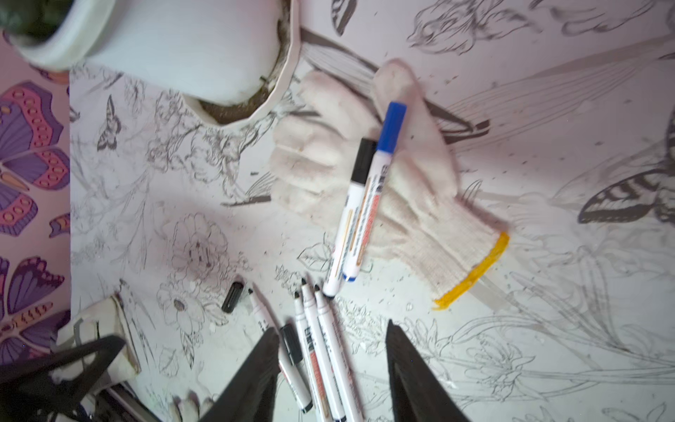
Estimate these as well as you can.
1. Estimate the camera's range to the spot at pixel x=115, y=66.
~16.4 cm
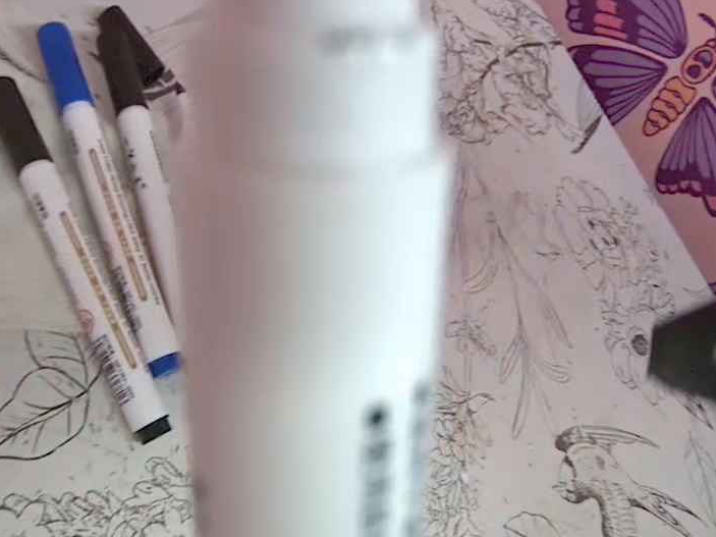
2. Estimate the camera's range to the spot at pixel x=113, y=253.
~24.8 cm
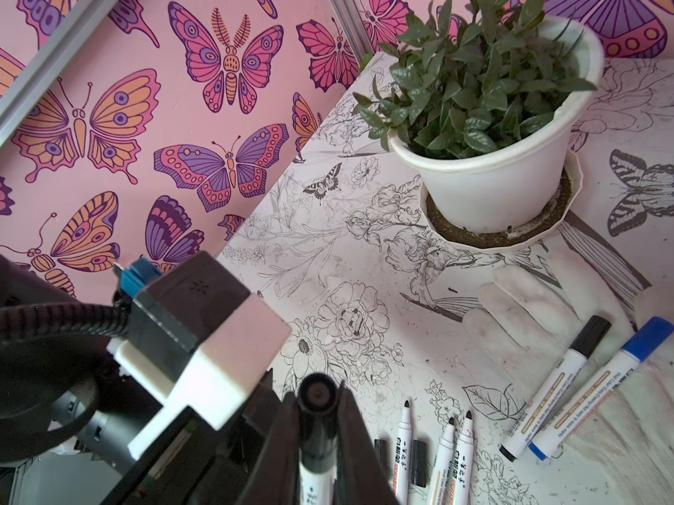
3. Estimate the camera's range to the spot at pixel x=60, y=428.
~13.2 cm
